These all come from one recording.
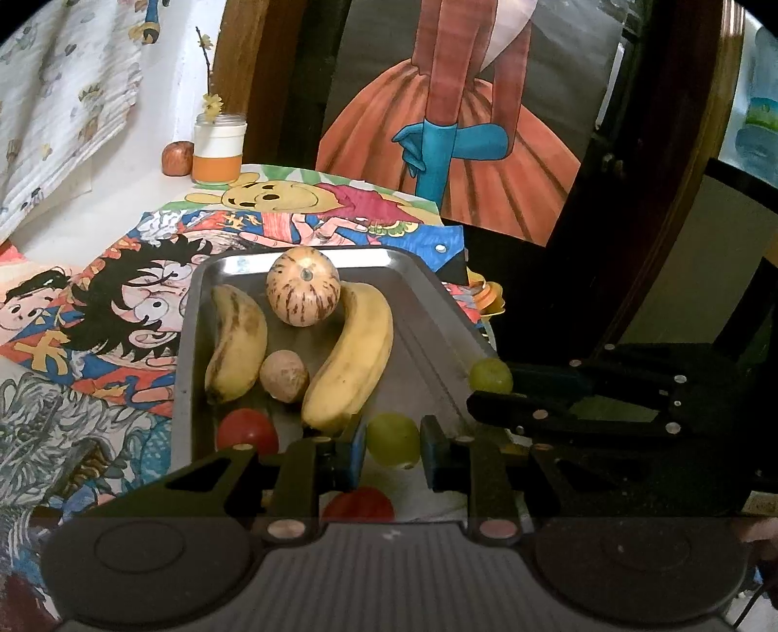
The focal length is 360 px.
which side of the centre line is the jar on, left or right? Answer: left
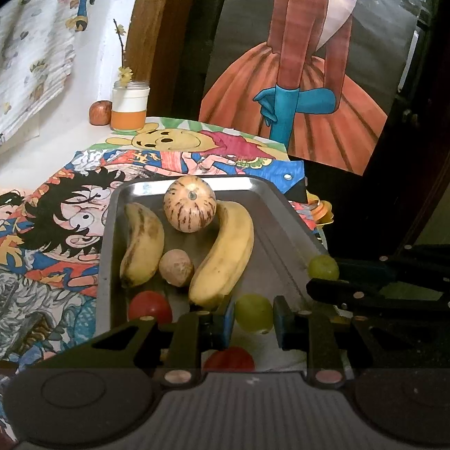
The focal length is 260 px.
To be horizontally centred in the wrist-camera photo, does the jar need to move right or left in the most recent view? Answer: right
